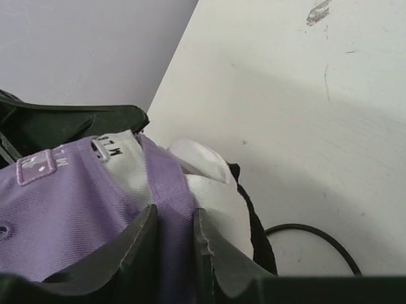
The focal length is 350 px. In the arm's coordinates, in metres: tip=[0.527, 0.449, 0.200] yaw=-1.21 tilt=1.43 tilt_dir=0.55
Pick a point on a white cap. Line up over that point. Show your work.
White cap: pixel (217, 194)
Where the gripper would land: (371, 268)
Error right in the image ≈ 0.014 m (measured parallel to the ground, though from here the point appears left of the landing spot)
Error up in the image ≈ 0.009 m
Image right, in the arm's axes = (cos(yaw), sin(yaw)) = (cos(-1.21), sin(-1.21)) = (0.353, -0.936)
Image up, in the arm's axes = (-sin(yaw), cos(yaw)) = (0.936, 0.353)
Move = error right × image right + error up × image up = 0.014 × (0.353, -0.936) + 0.009 × (0.936, 0.353) = (0.013, -0.010) m
Target = tip + move = (0.527, 0.449) + (0.013, -0.010) = (0.540, 0.439) m
Distance to move = √(0.013² + (-0.010)²) = 0.016 m
Lined up already (within 0.02 m)? 0.016 < 0.02, so yes
